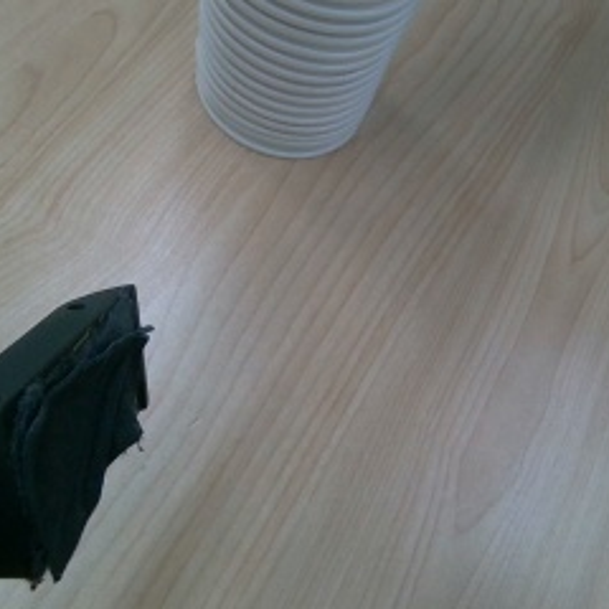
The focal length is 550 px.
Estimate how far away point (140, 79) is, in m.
0.22
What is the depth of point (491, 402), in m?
0.21
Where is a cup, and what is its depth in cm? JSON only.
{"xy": [293, 54], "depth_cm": 17.3}
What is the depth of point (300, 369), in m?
0.19
